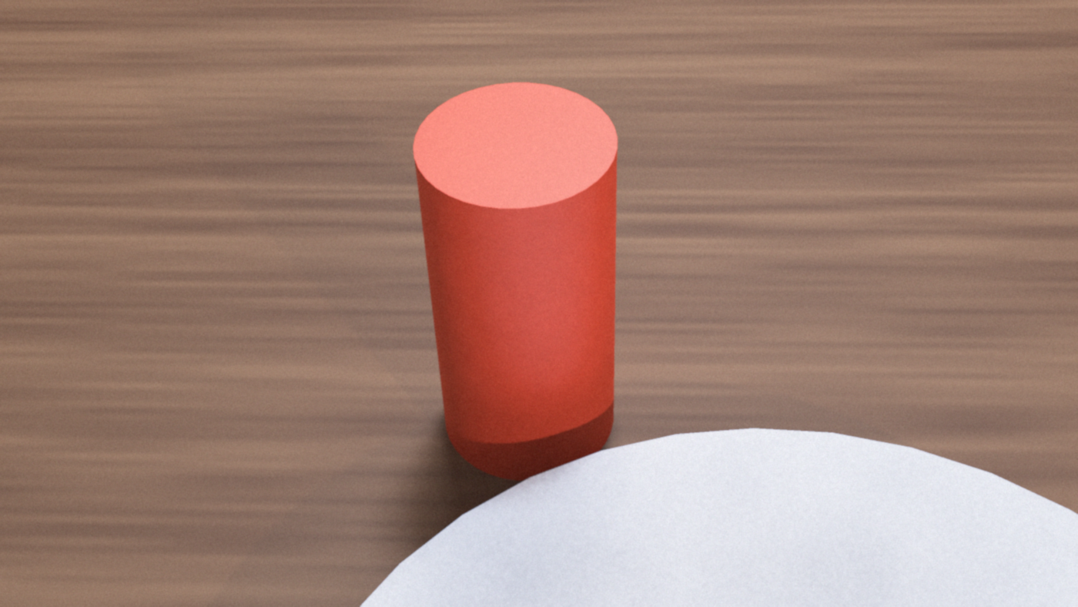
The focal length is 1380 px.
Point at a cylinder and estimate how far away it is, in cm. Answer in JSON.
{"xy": [521, 273], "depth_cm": 21.5}
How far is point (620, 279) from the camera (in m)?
0.29
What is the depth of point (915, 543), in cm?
22.3
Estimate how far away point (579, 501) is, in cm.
22.7
